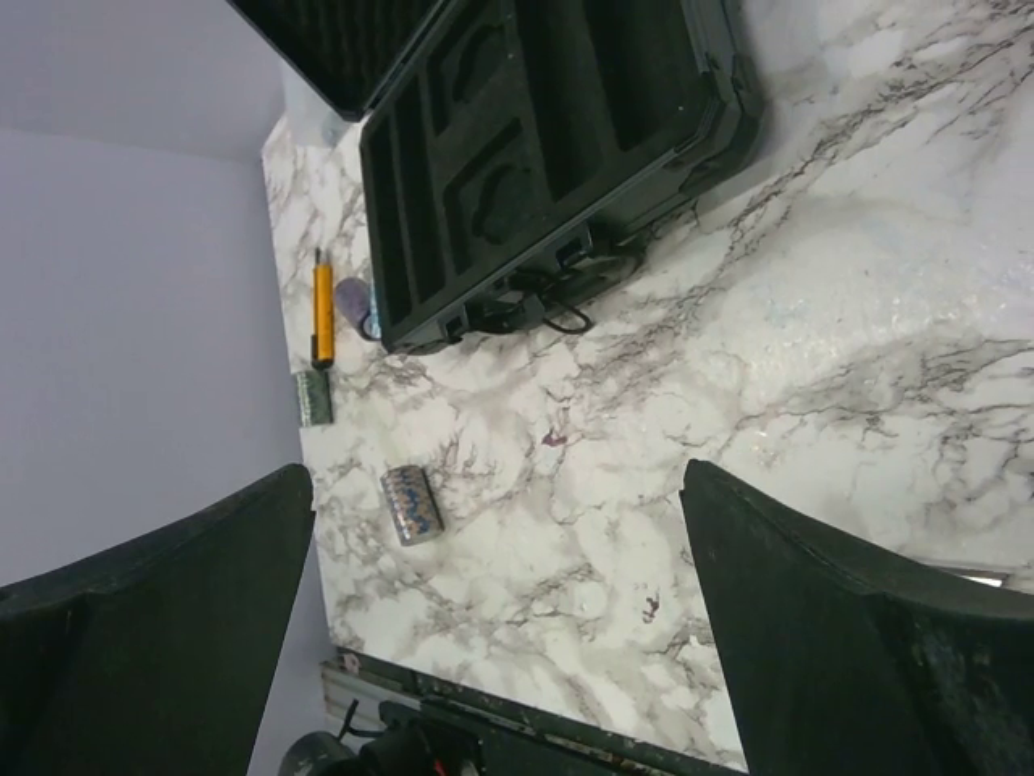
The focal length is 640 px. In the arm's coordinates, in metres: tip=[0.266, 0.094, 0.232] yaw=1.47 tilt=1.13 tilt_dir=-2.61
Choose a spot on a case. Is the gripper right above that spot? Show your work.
Case: pixel (537, 130)
Spot straight below the gripper: (891, 413)
Gap right in the picture ≈ -0.165 m
Gap up in the picture ≈ 0.159 m
Picture right, in the arm's axes = (cos(yaw), sin(yaw)) = (cos(1.47), sin(1.47)) = (0.101, 0.995)
Picture up, in the arm's axes = (-sin(yaw), cos(yaw)) = (-0.995, 0.101)
Move = gap right × picture right + gap up × picture up = -0.165 × (0.101, 0.995) + 0.159 × (-0.995, 0.101) = (-0.175, -0.148) m
Goal = tip + move = (0.266, 0.094) + (-0.175, -0.148) = (0.091, -0.054) m
Distance to move = √((-0.175)² + (-0.148)²) = 0.229 m
Lined up (within 0.02 m)? 0.229 ≥ 0.02, so no
